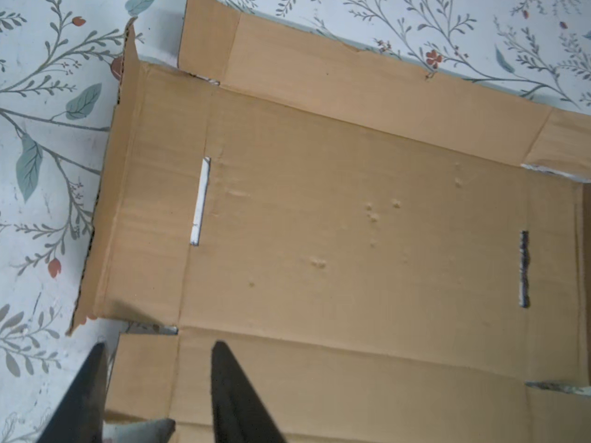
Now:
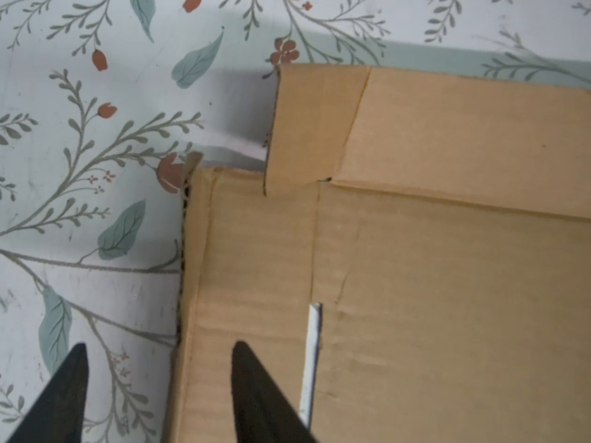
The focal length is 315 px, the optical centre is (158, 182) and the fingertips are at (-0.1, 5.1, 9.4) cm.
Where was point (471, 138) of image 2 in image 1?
[293, 65]
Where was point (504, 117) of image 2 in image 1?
[307, 54]
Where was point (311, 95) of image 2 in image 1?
[206, 13]
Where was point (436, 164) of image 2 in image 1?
[276, 79]
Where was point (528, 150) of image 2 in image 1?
[320, 76]
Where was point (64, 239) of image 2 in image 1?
[41, 102]
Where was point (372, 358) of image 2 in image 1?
[238, 192]
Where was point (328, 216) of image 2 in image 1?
[217, 105]
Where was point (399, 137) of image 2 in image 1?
[256, 59]
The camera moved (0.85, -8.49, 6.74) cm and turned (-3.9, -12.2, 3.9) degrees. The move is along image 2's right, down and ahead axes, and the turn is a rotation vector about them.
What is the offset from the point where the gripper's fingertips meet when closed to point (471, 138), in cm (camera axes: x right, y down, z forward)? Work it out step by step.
In image 1: (293, 65)
Lens distortion: small, but non-square pixels can throw off triangulation
Depth ≈ 12.9 cm
Right of the camera = (x - centre x) * depth / focal length = (471 - 158) * 12.9 / 315 = 12.8 cm
Down from the camera = (y - centre y) * depth / focal length = (138 - 182) * 12.9 / 315 = -1.8 cm
From the fingertips = (right, down, depth) - fingertips = (12.8, -1.8, 12.9) - (-0.1, 5.1, 9.4) = (12.9, -6.9, 3.5) cm
Between the fingers? no
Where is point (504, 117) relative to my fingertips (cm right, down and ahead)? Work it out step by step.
In image 1: (307, 54)
Lens distortion: small, but non-square pixels can throw off triangulation
Depth ≈ 12.5 cm
Right of the camera ≈ 13.8 cm
Down from the camera ≈ -2.4 cm
From the fingertips = (right, down, depth) - fingertips = (13.8, -2.4, 12.5) - (-0.1, 5.1, 9.4) = (13.9, -7.5, 3.1) cm
Between the fingers? no
